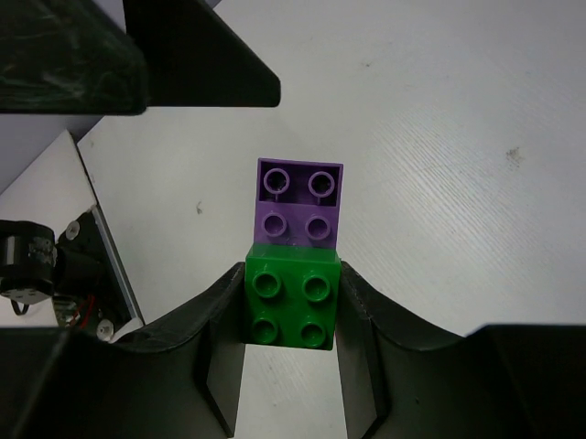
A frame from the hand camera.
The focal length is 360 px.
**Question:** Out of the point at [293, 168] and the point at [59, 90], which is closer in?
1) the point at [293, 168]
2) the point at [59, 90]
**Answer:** 2

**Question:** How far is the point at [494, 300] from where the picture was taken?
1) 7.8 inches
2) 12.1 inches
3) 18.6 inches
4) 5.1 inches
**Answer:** 2

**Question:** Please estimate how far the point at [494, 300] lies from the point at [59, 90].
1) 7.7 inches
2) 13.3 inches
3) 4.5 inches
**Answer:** 2

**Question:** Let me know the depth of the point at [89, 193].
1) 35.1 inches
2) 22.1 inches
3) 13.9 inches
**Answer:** 2

